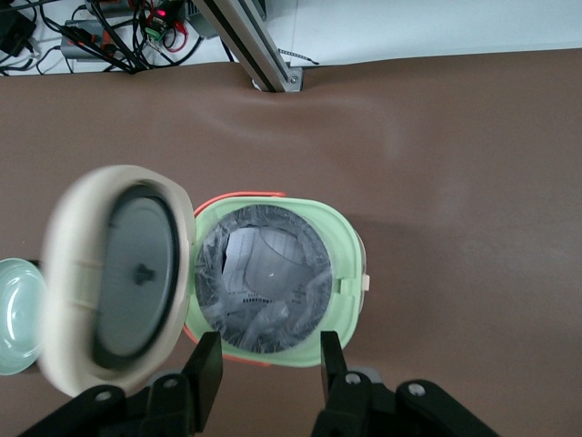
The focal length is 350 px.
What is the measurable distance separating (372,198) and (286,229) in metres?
0.26

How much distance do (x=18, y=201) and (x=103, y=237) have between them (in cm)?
64.2

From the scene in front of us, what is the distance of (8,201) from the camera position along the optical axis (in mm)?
662

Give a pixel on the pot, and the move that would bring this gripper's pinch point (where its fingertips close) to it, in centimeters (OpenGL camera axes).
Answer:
(265, 283), offset (-1.2, 0.6, -10.4)

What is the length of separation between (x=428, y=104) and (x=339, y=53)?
0.15 metres

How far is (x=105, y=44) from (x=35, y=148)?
24.2 centimetres

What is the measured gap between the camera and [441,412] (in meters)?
0.09

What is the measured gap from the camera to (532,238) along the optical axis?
432mm

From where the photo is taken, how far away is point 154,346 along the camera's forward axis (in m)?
0.21

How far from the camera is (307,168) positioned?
515 millimetres

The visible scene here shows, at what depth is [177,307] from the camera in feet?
0.77

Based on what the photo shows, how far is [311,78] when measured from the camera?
0.52m

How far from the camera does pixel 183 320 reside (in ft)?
0.79

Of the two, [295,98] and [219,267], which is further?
[295,98]

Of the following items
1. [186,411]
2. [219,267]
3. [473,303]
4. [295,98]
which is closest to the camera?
[186,411]

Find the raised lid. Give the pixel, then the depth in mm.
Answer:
(114, 278), 193 mm

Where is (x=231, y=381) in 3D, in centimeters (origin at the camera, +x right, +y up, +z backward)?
(-9.3, -23.8, -51.0)

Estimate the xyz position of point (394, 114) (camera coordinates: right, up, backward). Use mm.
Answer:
(139, 147, -489)

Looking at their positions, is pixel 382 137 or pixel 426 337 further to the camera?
pixel 382 137
